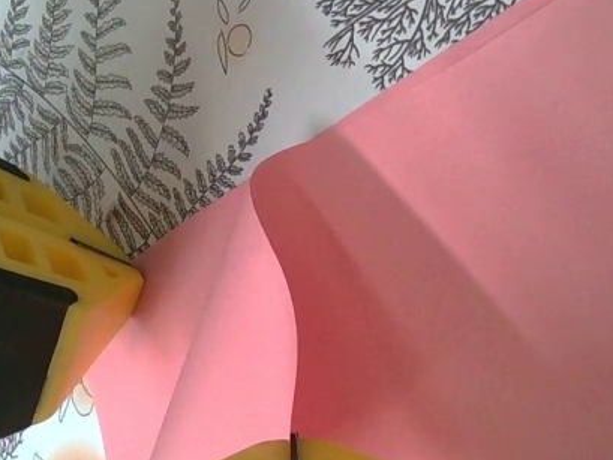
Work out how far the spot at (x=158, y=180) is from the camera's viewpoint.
15.1 centimeters.
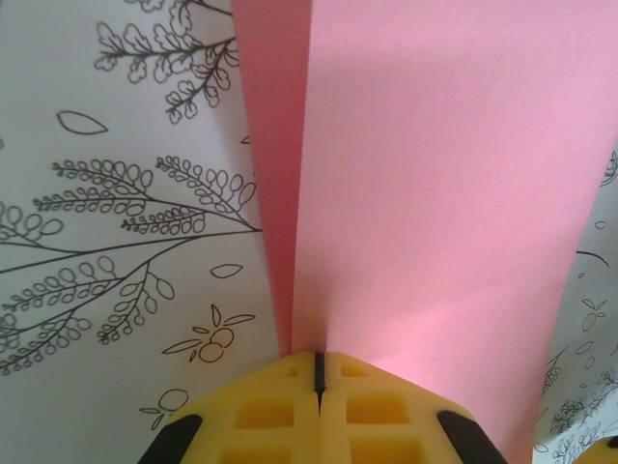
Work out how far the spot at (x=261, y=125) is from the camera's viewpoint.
7.4 centimeters.
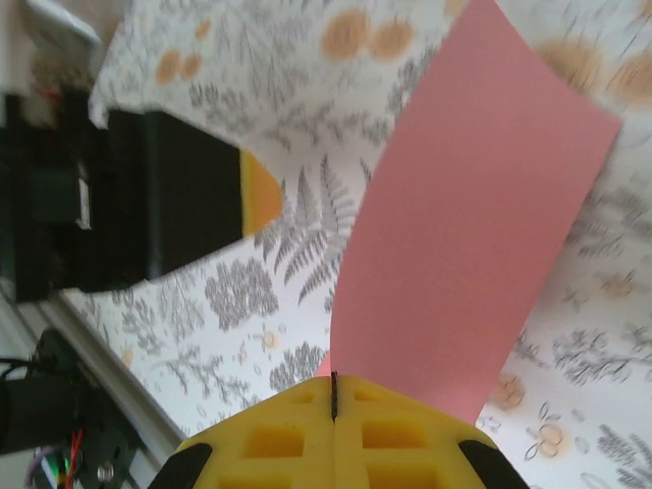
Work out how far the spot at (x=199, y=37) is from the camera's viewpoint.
38.8 centimeters.
